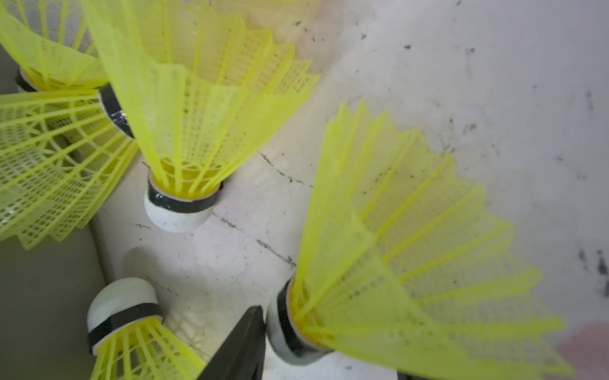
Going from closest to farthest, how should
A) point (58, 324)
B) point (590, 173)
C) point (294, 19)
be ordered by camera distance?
point (590, 173), point (294, 19), point (58, 324)

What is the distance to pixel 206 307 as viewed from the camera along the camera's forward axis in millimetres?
136

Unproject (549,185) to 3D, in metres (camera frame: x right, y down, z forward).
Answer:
(0.073, -0.001, 0.076)

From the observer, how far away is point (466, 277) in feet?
0.289

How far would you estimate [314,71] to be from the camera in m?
0.099

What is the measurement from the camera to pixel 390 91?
9.0cm

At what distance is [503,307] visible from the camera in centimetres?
8.5

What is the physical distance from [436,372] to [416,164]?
0.178ft

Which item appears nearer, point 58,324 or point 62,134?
point 62,134

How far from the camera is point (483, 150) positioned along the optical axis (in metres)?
0.081

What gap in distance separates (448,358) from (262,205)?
0.259 feet

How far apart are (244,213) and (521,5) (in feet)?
0.389

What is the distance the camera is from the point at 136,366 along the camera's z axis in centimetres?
12.1

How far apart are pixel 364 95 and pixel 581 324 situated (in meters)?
0.093

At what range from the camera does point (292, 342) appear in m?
0.083

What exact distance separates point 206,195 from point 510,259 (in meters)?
0.105

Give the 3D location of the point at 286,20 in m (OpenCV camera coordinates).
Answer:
(-0.007, -0.061, 0.101)

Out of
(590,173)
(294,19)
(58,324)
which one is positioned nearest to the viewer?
(590,173)

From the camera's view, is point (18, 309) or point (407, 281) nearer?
point (407, 281)

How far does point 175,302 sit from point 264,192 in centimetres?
7.3

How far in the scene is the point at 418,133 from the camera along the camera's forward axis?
0.289 feet

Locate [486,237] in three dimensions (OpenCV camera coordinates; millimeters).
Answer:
(58, 14, 84)

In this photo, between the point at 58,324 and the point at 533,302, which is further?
the point at 58,324
